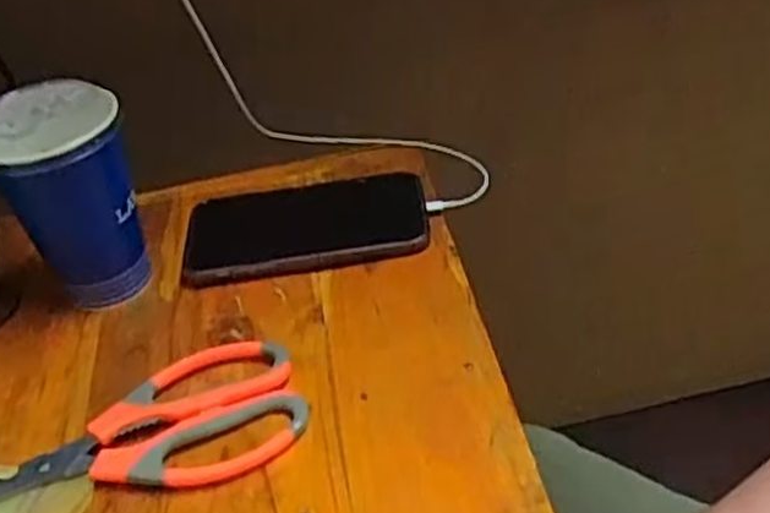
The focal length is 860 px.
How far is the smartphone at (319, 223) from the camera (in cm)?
55.3
